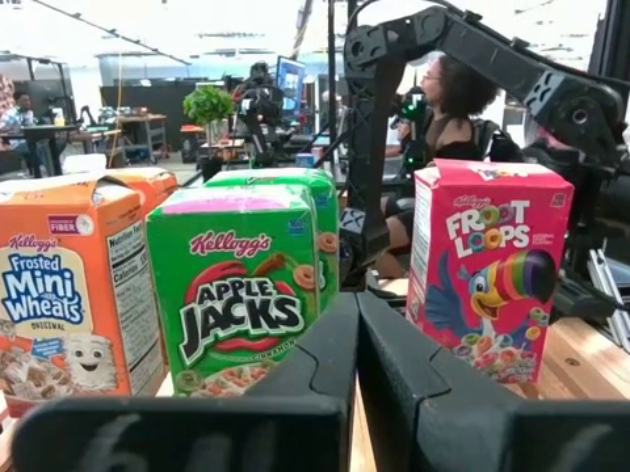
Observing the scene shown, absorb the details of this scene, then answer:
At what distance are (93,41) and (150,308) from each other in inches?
213.08

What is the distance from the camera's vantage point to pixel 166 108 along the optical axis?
501.7 centimetres

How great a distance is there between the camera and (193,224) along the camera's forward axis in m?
0.18

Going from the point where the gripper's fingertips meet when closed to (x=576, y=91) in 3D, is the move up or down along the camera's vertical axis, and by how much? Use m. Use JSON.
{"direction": "up", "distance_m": 0.154}

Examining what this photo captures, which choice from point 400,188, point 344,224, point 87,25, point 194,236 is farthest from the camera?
point 87,25

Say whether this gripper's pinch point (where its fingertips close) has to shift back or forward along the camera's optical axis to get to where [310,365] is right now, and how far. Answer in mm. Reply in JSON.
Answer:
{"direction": "back", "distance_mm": 43}

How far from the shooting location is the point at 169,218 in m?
0.18

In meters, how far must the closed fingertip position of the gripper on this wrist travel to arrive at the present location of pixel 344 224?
0.50

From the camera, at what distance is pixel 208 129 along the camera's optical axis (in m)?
2.13

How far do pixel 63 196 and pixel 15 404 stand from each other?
4.77 inches

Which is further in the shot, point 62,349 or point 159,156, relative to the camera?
point 159,156

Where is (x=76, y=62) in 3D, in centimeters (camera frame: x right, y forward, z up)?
(-264.8, 473.1, 193.3)

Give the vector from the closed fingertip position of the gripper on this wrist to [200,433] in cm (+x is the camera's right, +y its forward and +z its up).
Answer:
(-2.1, -7.4, 0.4)

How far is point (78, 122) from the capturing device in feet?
16.37

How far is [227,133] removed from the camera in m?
2.17

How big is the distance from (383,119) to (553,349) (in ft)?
1.20

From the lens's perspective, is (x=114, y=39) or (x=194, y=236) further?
(x=114, y=39)

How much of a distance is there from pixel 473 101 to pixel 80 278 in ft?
4.80

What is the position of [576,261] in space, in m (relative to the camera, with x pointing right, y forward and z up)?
(0.400, 0.639, -0.039)

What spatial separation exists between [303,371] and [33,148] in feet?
19.62

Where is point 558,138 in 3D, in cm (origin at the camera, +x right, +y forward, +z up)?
(23.4, 40.3, 9.4)

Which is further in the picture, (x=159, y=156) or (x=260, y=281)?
(x=159, y=156)

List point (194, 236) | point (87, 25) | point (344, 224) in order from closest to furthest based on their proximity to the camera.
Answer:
point (194, 236) → point (344, 224) → point (87, 25)

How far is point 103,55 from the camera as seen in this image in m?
4.80

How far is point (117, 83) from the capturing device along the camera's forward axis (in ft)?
16.11

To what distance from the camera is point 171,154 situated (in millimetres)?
5299

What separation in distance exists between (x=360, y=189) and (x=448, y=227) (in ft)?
1.21
